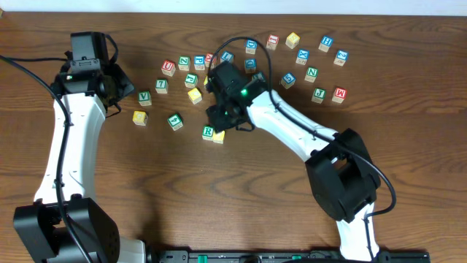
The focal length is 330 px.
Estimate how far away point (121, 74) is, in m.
0.710
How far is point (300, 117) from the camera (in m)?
0.562
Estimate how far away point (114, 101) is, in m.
0.713
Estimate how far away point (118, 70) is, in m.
0.708
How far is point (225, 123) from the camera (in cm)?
80.7
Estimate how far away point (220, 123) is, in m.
0.803
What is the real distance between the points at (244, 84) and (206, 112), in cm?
15.8
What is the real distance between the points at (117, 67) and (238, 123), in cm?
30.3
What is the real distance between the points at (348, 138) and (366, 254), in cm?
28.1
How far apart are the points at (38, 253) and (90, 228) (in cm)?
8.0
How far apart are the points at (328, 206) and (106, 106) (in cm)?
40.1
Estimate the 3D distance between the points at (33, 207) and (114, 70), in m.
0.374
